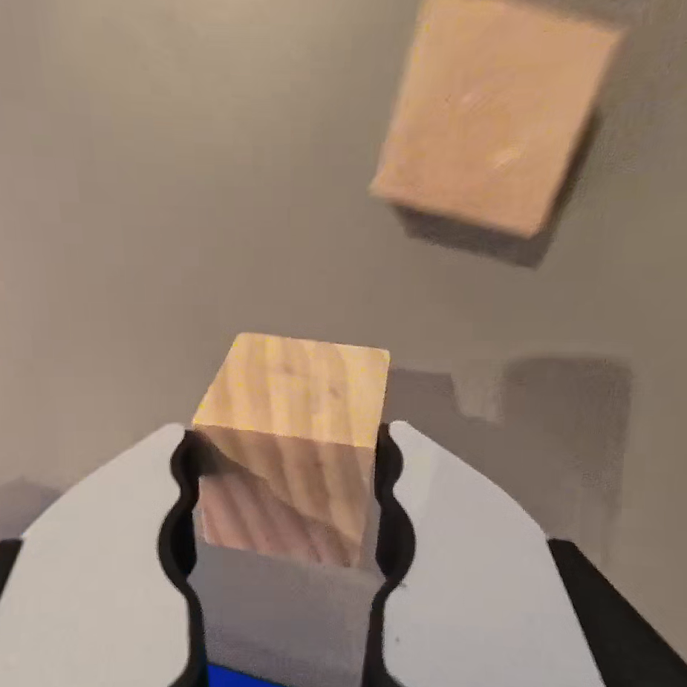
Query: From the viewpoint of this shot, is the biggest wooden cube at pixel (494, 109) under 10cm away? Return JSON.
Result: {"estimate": false}
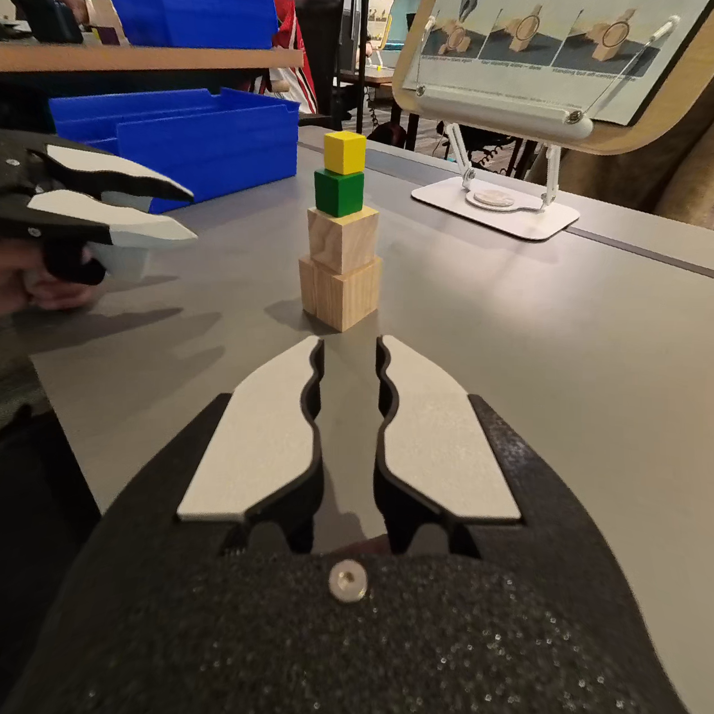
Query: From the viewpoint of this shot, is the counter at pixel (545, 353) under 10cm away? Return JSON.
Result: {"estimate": false}
